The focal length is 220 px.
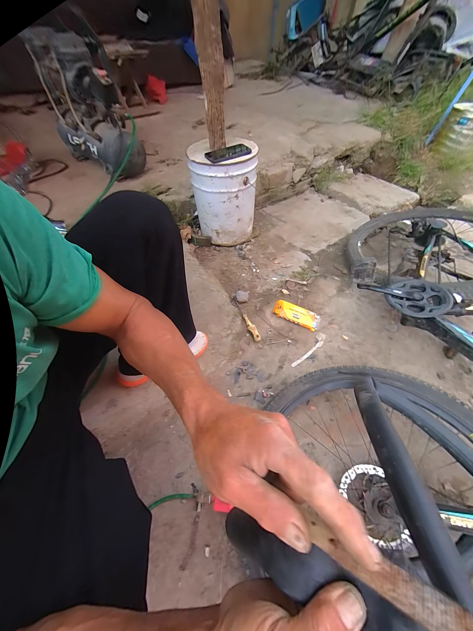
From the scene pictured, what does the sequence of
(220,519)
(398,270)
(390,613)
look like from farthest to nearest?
(398,270) > (220,519) > (390,613)

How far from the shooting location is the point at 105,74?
843 millimetres

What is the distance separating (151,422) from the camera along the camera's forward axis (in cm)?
65.8

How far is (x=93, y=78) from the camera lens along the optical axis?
84.1 centimetres

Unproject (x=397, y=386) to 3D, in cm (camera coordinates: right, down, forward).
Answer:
(43.6, 19.1, 59.3)

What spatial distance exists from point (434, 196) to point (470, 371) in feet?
5.707

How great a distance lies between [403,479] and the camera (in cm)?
28.3

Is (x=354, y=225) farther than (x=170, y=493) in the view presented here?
Yes

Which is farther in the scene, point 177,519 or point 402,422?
point 402,422

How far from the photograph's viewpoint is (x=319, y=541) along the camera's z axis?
0.501 feet

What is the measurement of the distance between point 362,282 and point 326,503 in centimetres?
79.6

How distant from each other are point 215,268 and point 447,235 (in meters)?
1.011

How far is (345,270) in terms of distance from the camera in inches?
42.06

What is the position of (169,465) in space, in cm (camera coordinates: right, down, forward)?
(-18.2, 41.1, 59.8)

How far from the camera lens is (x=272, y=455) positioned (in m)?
0.165

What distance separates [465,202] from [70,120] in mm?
2619

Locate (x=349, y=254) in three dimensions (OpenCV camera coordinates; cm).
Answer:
(56.8, -30.9, 110.4)

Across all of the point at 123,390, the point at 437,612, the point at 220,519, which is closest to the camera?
the point at 437,612

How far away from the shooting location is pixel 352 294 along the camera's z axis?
0.987m

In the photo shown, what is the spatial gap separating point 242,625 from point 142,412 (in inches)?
23.13

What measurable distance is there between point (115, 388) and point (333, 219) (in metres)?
1.459

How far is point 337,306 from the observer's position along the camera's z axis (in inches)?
36.67

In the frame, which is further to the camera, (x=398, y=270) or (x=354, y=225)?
(x=354, y=225)
